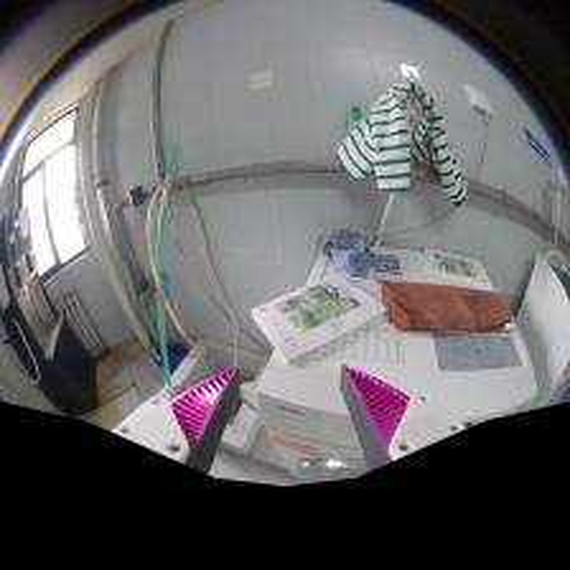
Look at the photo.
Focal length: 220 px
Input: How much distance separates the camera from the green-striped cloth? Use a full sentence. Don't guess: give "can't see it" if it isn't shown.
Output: The green-striped cloth has a depth from the camera of 13.9 inches.
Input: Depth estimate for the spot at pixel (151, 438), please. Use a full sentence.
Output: The spot at pixel (151, 438) appears at a camera distance of 2.2 inches.
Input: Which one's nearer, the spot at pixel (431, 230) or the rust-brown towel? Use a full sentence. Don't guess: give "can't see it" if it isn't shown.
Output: Between the rust-brown towel and the spot at pixel (431, 230), the nearer to the camera turns out to be the rust-brown towel.
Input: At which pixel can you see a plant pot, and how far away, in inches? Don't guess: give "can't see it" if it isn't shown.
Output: can't see it
